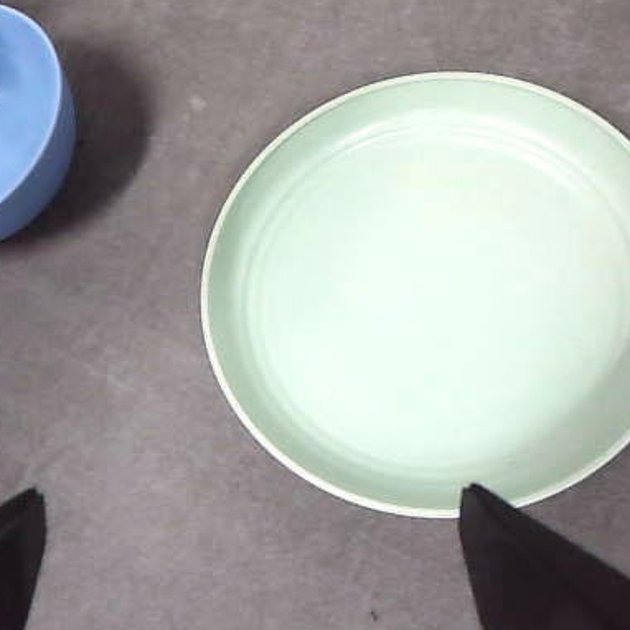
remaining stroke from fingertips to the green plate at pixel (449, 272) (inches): 9
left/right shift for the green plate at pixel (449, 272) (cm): right: 9
